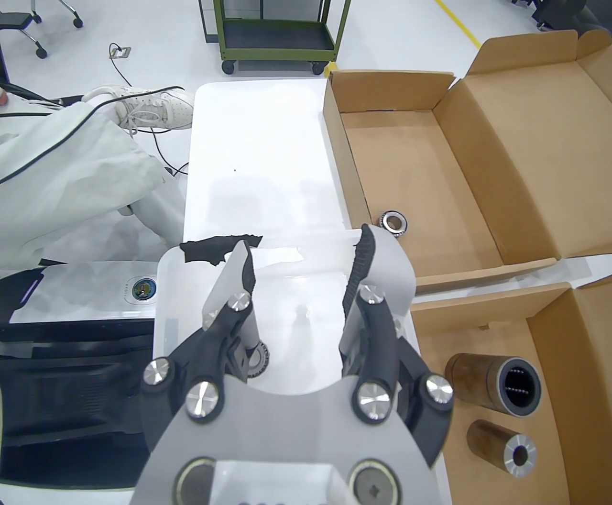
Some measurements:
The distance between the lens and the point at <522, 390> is 18.8 cm.
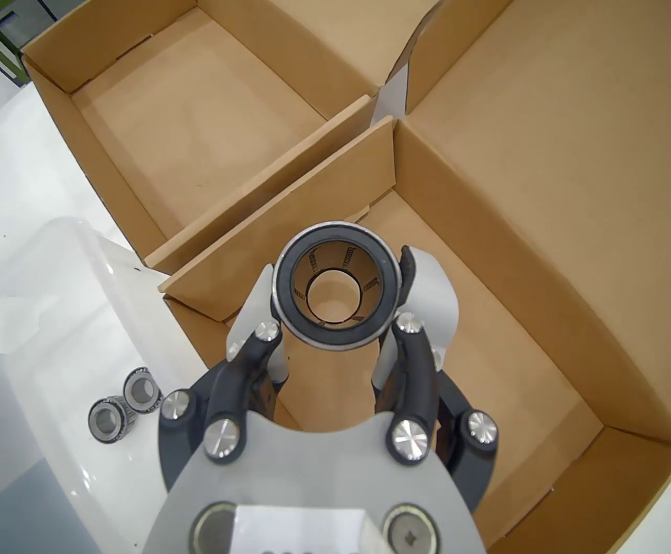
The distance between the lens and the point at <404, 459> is 5.3 cm.
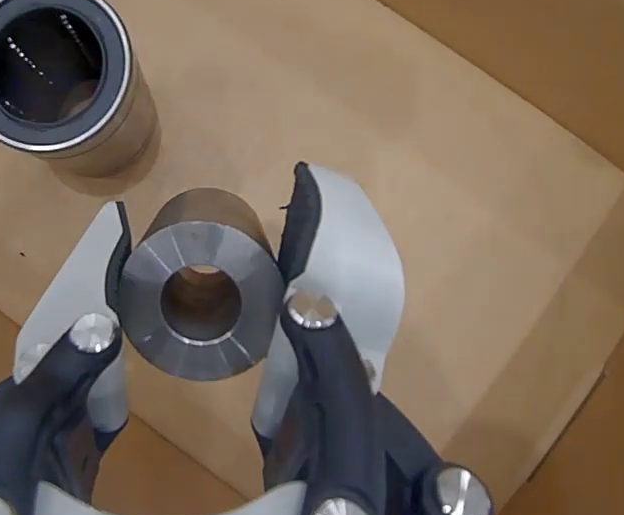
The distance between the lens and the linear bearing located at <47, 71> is 13.7 cm.
